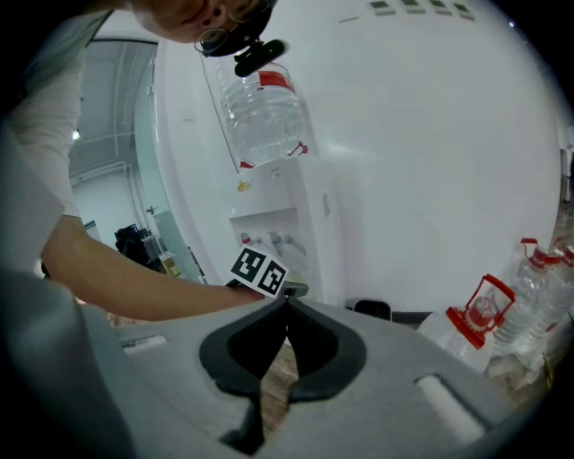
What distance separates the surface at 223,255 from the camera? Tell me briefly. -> About 865 mm.
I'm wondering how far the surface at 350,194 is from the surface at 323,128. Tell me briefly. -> Just about 262 mm.
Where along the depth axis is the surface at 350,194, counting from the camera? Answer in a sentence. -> It's about 460 mm away.
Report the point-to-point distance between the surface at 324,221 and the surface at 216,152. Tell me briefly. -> Roughly 759 mm in a straight line.
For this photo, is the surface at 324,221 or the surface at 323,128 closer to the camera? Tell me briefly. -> Going with the surface at 324,221.
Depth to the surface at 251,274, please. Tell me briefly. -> Maybe 200 mm.
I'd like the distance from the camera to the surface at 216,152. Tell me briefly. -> Depth: 690 mm.
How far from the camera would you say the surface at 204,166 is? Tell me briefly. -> Looks like 752 mm.
